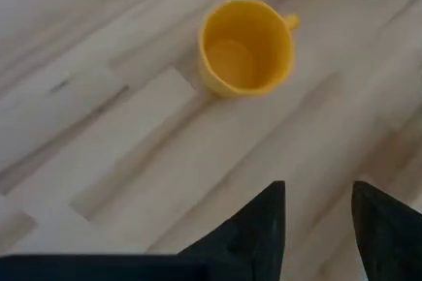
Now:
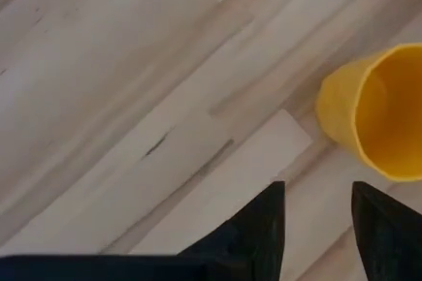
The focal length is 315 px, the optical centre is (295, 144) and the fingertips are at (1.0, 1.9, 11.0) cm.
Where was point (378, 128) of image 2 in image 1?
[250, 83]
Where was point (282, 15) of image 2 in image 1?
out of view
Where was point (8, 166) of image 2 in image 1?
out of view
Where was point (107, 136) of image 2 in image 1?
[13, 74]
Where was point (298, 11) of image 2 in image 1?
out of view
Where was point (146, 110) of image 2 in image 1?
[52, 57]
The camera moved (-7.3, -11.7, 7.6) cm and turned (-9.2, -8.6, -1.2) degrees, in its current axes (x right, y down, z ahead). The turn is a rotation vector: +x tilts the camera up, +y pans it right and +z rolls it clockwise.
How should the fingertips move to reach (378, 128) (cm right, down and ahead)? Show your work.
In image 1: (250, 83)
Lens distortion: small
Without the rotation = (250, 83) rotated by (9.2, 8.6, 1.2) degrees = (299, 29)
Disparity in y = 29 - 128 = -99 px
Pixels from centre = 29 - 144 = -115 px
Depth = (focal length * move down - pixels from centre * move ahead) / disparity = (315 * (-11.7) - (-115) * 7.6) / (-99) = (-3685.5 - (-874)) / (-99) = -2811.5 / (-99) = 28.4 cm
Right of the camera = (x - centre x) * depth / focal length = (378 - 295) * 28.4 / 315 = 7.5 cm
Down from the camera = (y - centre y) * depth / focal length = (128 - 144) * 28.4 / 315 = -1.4 cm
Offset = (right, down, depth) - fingertips = (7.5, -1.4, 28.4) - (1.0, 1.9, 11.0) = (6.5, -3.3, 17.4) cm
Between the fingers? no
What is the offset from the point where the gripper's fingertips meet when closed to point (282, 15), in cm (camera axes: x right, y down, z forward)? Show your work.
In image 1: out of view, so can't triangulate
Estimated depth ~ 26.0 cm
Right of the camera ~ -1.0 cm
Down from the camera ~ -10.8 cm
Offset = (right, down, depth) - fingertips = (-1.0, -10.8, 26.0) - (1.0, 1.9, 11.0) = (-2.0, -12.7, 15.0) cm
Between the fingers? no
